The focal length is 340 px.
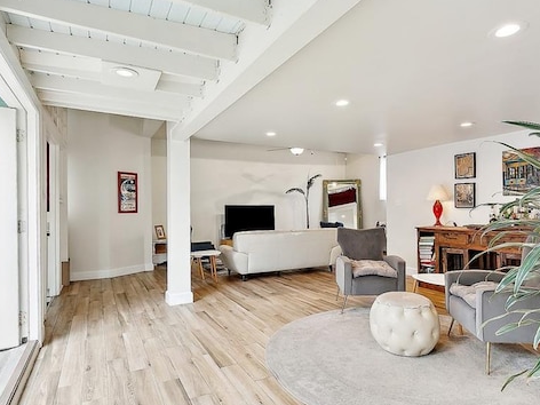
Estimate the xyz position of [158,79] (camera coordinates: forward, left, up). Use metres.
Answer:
(2.81, 0.90, 0.99)

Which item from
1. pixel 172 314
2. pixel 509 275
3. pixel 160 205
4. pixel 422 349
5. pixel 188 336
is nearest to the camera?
pixel 509 275

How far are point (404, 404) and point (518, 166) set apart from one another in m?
3.88

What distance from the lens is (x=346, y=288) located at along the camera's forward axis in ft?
12.0

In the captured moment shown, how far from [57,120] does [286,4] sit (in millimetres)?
4159

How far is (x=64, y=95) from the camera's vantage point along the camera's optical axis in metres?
3.37

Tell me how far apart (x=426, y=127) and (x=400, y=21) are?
9.10 ft

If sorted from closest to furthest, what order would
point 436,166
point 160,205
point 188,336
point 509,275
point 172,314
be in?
point 509,275
point 188,336
point 172,314
point 436,166
point 160,205

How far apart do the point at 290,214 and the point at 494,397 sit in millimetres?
6667

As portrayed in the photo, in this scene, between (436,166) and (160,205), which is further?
(160,205)

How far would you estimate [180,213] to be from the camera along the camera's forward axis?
4.41 meters

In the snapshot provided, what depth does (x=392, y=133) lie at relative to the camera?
4.61 m

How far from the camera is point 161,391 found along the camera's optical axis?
2.20 m

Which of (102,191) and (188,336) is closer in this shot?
(188,336)

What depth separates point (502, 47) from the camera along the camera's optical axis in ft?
6.97

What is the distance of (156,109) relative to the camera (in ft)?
12.5

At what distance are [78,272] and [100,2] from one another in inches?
188

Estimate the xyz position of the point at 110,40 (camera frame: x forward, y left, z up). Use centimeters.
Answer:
(239, 108, 110)

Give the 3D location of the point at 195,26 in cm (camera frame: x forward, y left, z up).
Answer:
(220, 47, 111)

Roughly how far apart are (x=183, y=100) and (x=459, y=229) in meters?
3.94

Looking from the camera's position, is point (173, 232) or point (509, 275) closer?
point (509, 275)

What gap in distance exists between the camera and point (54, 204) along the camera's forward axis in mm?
4512

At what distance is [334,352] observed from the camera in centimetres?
271
